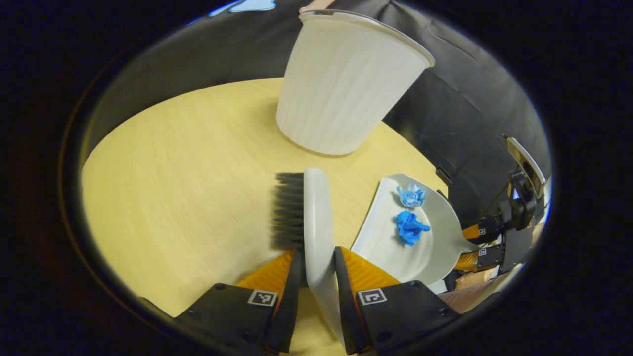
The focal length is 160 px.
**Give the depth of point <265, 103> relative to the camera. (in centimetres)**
Roughly 38.6 centimetres.

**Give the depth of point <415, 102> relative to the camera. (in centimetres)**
Roughly 60.9 centimetres.

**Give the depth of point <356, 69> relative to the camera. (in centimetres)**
Roughly 14.5 centimetres.

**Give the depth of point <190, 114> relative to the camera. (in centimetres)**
Roughly 27.2 centimetres.

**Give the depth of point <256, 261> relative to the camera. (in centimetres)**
Roughly 16.2 centimetres.

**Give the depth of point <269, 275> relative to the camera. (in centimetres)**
Roughly 9.1 centimetres.

